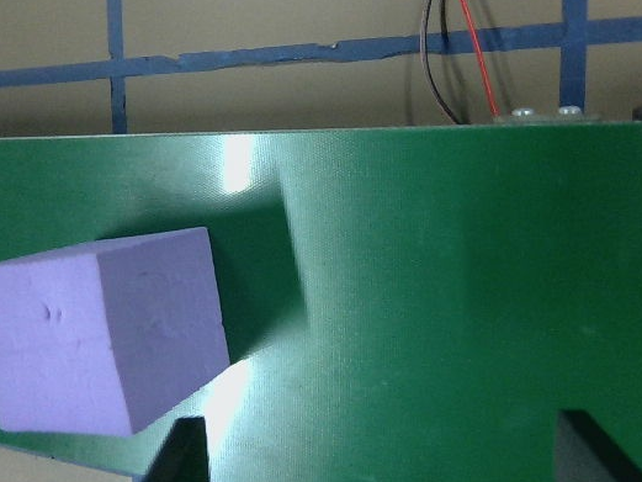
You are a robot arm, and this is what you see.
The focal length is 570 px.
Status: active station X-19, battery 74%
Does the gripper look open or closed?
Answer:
The gripper looks open, with its two dark fingertips far apart at the bottom of the view.
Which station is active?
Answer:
Station X-19
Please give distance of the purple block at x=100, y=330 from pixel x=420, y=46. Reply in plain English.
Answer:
Somewhere around 0.180 metres.
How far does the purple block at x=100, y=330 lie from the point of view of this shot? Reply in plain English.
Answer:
About 0.182 metres from the camera.
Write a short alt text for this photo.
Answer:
A wrist camera's view of a workspace with a purple block resting on a shiny green surface.
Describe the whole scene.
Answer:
A light purple block sits on the left side of a glossy green surface, casting a shadow beside it. Behind the surface is a tan area crossed by strips of blue tape, with a red wire and a dark wire near the top. Two dark gripper tips show at the bottom edge.
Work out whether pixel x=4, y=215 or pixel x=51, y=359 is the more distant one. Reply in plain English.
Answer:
Pixel x=4, y=215 lies farther out.
